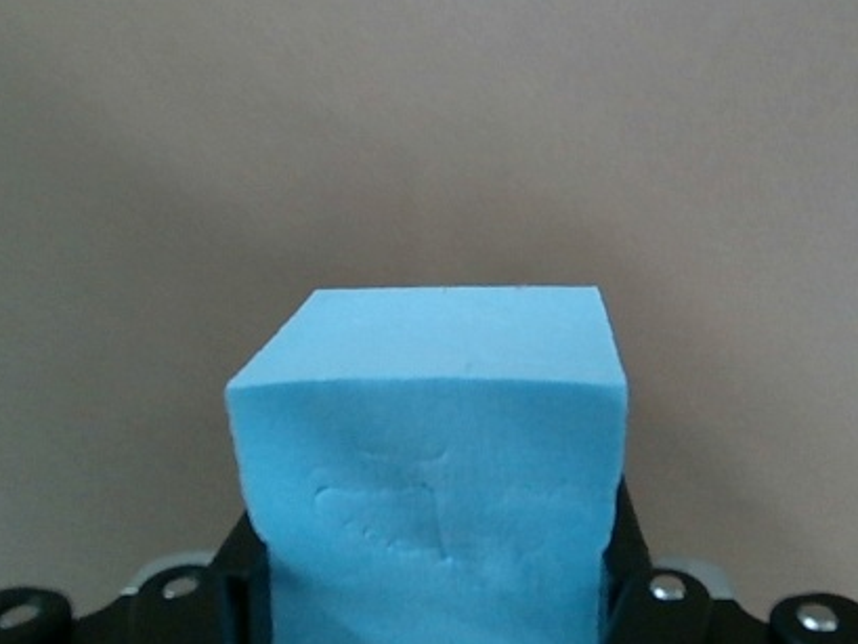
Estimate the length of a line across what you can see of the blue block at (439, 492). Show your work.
Actual span ≈ 5.8 cm
Endpoints: (244, 492), (613, 492)
Span in pixels = 613 − 244 = 369 px
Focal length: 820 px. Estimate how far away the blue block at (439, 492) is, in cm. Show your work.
Depth = focal length × actual span / span in pixels = 820 × 5.8 / 369 = 12.9 cm
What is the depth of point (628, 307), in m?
0.24
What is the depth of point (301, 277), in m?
0.24
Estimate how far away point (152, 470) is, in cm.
25.5
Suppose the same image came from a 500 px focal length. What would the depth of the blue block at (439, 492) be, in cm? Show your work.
Depth = focal length × actual span / span in pixels = 500 × 5.8 / 369 = 7.9 cm
